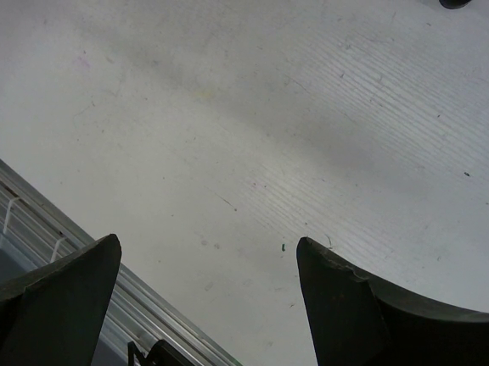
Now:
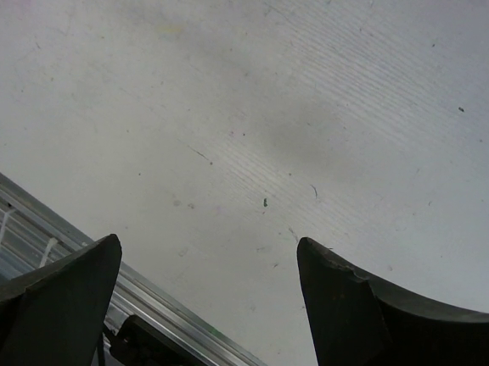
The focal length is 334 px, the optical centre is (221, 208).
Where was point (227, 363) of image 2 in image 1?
out of view
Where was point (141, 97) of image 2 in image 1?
[176, 149]
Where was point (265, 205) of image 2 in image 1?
[283, 250]
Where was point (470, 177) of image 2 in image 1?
[478, 236]
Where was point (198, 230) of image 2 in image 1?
[222, 268]
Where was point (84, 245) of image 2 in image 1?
[122, 273]
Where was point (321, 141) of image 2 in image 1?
[335, 195]
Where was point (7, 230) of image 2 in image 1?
[57, 255]
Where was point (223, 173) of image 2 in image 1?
[246, 219]
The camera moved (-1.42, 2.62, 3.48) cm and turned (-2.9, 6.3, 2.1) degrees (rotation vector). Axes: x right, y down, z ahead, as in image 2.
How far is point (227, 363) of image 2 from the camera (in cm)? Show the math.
Match in image 1: out of view, so can't triangulate
Estimated depth ≈ 37.6 cm
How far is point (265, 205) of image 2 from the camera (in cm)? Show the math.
Match in image 1: (283, 250)
Lens distortion: small
Without the rotation = (283, 250) rotated by (2.9, -6.3, -2.1) degrees = (247, 231)
Parallax in y = 231 − 205 = 26 px
Pixels from centre = 231 − 208 = 23 px
Depth = (focal length × move down − pixels from centre × move ahead) / parallax = (334 × 2.62 − 23 × 3.48) / 26 = (875.08 − 80.04) / 26 = 795.04 / 26 = 30.6 cm
